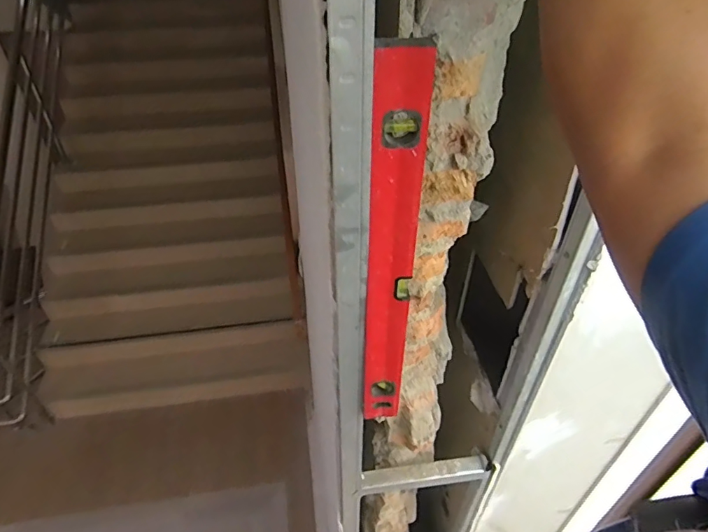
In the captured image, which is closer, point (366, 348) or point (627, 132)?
point (627, 132)

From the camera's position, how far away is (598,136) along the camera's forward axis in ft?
1.003

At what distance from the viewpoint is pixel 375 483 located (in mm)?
1037

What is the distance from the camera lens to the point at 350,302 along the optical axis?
625 mm

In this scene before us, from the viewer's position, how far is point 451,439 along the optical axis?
1.052m

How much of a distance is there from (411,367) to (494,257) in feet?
0.828

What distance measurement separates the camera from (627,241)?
0.310 m

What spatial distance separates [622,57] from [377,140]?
235mm

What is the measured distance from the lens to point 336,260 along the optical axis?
1.880 ft

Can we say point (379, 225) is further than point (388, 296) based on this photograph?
No

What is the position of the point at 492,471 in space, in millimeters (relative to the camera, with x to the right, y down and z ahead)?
(301, 444, 1006)

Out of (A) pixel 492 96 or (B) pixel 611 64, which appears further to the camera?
(A) pixel 492 96

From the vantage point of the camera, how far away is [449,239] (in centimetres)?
66.8

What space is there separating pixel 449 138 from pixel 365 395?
1.411 ft

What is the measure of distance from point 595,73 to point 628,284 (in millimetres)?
141

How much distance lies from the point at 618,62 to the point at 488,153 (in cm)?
29.4

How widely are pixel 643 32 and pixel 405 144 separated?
0.243 meters

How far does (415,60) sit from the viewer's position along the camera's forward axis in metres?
0.425

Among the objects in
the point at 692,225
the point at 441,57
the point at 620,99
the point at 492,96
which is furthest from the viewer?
the point at 492,96

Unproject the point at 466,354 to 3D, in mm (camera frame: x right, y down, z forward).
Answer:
(260, 205, 1076)

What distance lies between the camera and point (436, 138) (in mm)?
558

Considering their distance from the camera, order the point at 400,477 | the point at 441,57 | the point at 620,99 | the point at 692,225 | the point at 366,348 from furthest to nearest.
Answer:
the point at 400,477
the point at 366,348
the point at 441,57
the point at 620,99
the point at 692,225

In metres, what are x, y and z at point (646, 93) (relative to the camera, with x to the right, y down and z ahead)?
(0.178, -0.105, 0.283)
